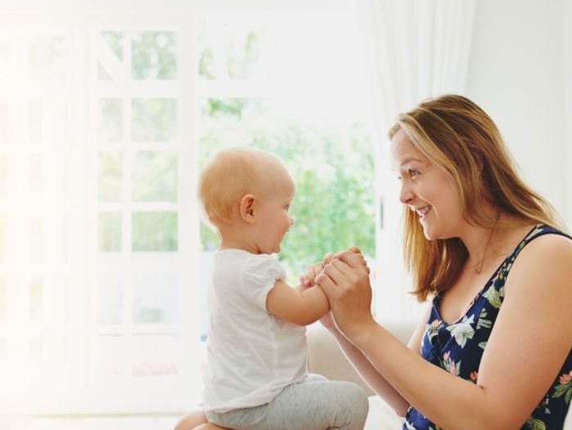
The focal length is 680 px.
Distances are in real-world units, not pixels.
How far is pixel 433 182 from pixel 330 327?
38cm

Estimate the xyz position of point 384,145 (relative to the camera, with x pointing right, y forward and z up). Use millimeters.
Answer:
(546, 3729, 384)

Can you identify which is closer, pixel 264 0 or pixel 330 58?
pixel 264 0

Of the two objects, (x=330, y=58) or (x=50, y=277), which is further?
(x=330, y=58)

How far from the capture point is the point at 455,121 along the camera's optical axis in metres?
1.36

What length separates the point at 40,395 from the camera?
12.8ft

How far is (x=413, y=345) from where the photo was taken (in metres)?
1.59

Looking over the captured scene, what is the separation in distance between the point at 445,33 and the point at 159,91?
166 cm

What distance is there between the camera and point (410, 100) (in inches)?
145

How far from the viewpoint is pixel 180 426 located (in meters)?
1.37

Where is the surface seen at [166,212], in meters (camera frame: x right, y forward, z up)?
(-0.73, 4.15, 0.02)

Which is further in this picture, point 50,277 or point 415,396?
point 50,277

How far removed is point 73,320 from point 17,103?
1306 millimetres

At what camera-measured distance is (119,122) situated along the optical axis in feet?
13.2

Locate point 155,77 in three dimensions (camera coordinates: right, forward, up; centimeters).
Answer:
(-76, 400, 80)

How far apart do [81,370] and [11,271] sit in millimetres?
699

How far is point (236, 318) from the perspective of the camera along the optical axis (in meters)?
1.32

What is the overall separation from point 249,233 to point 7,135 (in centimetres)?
309

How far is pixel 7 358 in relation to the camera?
394cm

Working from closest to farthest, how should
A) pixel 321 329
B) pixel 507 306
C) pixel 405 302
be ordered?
pixel 507 306
pixel 321 329
pixel 405 302

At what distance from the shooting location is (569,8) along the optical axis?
367 cm

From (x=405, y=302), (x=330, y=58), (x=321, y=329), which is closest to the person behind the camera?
(x=321, y=329)

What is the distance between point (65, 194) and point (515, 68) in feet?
8.72
